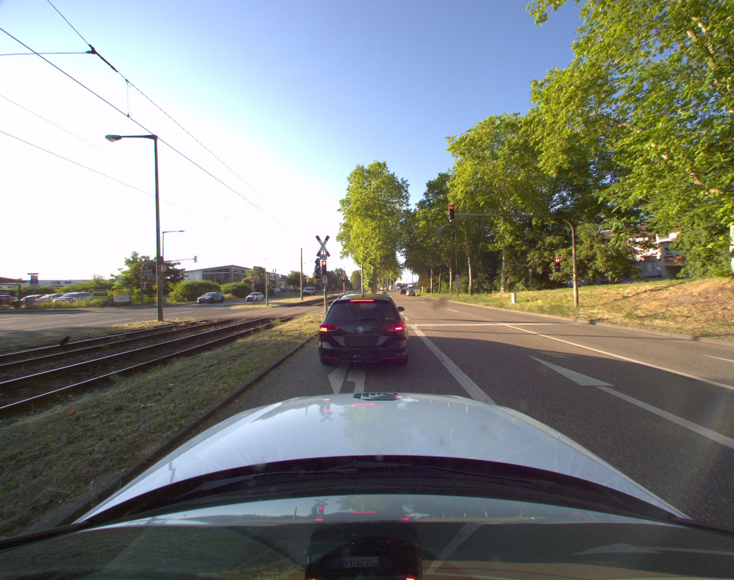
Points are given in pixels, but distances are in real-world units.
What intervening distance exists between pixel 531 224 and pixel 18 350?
40.8 m

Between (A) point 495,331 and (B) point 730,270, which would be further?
(B) point 730,270

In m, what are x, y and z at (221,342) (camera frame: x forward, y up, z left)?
(8.58, -1.66, 4.69)

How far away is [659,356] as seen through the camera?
595 cm

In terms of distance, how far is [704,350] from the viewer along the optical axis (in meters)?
6.44

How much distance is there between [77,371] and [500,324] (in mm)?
13097

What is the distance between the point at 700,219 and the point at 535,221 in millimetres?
18601

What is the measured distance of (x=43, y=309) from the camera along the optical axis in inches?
1160

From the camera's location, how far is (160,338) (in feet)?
34.0

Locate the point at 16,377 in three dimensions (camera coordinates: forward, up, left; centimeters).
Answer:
(542, -173, 702)

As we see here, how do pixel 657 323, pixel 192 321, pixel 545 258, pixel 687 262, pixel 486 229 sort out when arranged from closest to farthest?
pixel 657 323
pixel 192 321
pixel 687 262
pixel 545 258
pixel 486 229

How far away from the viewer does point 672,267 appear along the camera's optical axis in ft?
134

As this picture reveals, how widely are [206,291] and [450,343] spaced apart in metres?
51.6

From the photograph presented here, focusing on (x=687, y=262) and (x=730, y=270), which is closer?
(x=730, y=270)

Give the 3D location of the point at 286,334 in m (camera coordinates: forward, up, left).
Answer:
(8.78, -1.44, 2.74)

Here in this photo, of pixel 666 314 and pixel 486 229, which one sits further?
pixel 486 229

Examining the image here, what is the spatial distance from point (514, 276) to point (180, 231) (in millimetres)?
46024

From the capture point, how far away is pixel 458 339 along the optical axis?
833cm

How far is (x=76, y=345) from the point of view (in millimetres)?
8904

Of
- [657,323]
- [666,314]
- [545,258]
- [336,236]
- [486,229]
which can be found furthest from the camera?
[336,236]

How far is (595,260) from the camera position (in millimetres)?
24139

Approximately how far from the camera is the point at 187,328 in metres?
12.0

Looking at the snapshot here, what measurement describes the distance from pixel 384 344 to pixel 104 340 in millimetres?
10990
